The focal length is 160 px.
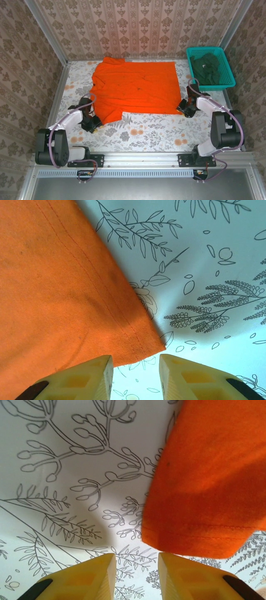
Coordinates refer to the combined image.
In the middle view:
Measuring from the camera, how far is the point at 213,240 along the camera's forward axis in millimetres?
77

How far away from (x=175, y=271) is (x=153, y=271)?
0.012 m

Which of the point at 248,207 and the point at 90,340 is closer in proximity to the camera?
the point at 248,207

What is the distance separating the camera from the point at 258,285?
7.8 cm

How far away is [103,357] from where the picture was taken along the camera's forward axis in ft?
0.279

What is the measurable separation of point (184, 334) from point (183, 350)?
1.3 cm

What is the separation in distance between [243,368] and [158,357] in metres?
0.053

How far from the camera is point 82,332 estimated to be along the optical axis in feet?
0.404

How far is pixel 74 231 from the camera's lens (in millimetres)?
93

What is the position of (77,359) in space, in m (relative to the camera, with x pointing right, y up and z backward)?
(-0.049, -0.050, -0.137)

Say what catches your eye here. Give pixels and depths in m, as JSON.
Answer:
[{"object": "hem", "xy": [141, 342], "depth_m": 0.111}]

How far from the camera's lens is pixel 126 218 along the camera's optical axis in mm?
84

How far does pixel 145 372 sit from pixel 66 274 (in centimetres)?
9.1

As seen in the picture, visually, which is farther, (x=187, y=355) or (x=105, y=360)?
(x=187, y=355)

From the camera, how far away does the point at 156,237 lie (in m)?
0.083

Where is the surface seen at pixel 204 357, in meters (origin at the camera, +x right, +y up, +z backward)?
(0.045, -0.037, -0.103)

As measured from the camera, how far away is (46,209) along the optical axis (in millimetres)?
93

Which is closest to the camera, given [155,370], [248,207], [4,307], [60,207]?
[248,207]
